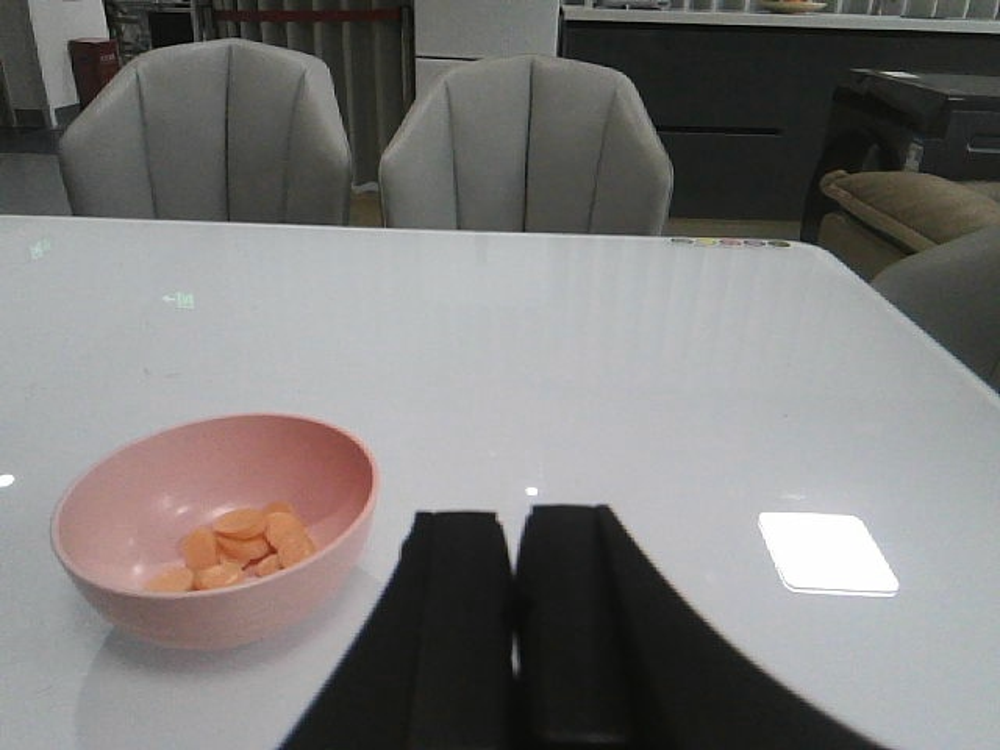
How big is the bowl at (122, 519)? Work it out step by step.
Physical size ~ 12.4 cm
Edge pixels: (77, 585), (377, 472)
Size in pixels = sqrt((377 - 77)**2 + (585 - 472)**2) = 321 px
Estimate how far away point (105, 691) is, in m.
0.311
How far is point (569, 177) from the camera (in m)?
1.309
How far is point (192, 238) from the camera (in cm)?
86.1
